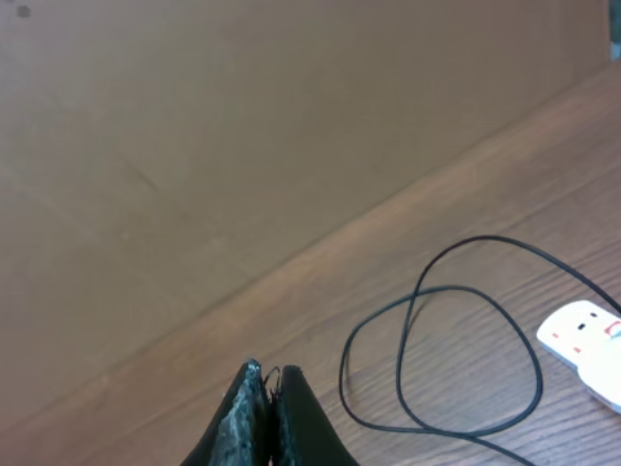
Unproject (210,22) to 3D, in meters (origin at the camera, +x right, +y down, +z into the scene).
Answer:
(-0.123, -0.258, 0.502)

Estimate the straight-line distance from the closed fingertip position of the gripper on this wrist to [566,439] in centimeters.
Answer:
43.9

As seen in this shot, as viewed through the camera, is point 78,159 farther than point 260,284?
No

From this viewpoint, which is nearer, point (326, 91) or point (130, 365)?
point (326, 91)

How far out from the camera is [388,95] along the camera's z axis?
619 millimetres

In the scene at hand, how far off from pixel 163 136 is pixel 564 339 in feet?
1.775

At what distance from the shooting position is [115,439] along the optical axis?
0.714 m

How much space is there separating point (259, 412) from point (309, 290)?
2.061ft

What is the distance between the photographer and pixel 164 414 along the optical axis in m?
0.689

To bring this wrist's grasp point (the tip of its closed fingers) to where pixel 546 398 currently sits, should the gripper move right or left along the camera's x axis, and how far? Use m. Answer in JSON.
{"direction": "right", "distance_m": 0.247}

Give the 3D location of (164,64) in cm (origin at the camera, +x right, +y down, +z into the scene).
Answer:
(-18.6, -21.5, 51.8)

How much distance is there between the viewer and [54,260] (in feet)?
2.143

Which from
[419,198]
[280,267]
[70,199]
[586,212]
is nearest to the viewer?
[586,212]

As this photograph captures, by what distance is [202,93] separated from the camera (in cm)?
55.2

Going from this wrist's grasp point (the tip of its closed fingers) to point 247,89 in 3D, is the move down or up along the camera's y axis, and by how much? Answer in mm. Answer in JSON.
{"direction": "up", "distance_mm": 229}

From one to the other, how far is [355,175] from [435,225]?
0.487 feet

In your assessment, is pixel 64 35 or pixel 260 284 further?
pixel 260 284

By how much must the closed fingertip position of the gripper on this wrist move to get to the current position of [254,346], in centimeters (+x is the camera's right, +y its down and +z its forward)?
(-8.6, 15.1, 58.9)

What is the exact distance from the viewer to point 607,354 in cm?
39.6

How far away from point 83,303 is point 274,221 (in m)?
0.374

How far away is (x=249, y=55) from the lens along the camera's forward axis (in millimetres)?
537

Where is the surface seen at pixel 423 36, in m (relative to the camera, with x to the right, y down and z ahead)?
(0.152, -0.266, 0.578)

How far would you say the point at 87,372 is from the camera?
2.706 feet

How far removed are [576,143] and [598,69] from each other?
0.506 feet

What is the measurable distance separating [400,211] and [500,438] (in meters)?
0.358

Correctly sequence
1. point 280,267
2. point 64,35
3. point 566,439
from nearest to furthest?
point 566,439 → point 64,35 → point 280,267

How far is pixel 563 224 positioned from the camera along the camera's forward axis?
21.58 inches
